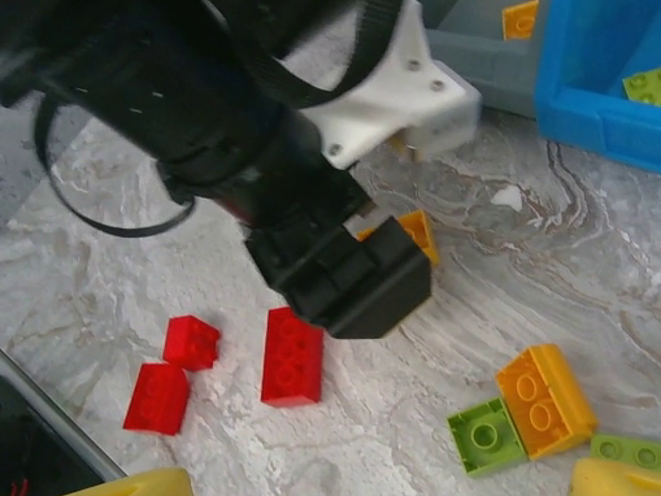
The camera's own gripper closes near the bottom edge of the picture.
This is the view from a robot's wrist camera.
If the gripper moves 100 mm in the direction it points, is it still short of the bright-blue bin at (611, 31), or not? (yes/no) yes
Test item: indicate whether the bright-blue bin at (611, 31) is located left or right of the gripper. I'd say right.
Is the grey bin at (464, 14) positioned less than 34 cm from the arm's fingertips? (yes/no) no
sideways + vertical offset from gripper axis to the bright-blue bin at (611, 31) Move 139 mm right and 86 mm up.
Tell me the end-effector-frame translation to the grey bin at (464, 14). It's 75 mm right, 104 mm up and 408 mm forward in the gripper's frame.
